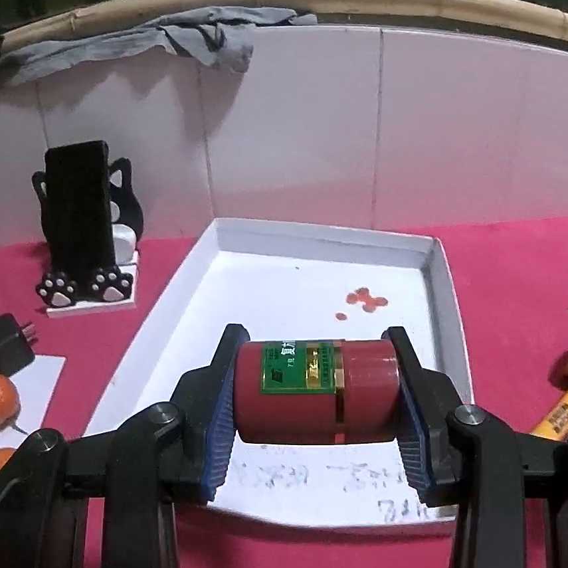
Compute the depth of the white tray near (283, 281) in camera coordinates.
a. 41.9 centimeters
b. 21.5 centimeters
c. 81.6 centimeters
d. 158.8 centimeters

a

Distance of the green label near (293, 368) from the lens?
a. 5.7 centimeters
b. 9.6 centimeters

b

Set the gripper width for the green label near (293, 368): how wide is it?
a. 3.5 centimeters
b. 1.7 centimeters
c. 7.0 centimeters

b

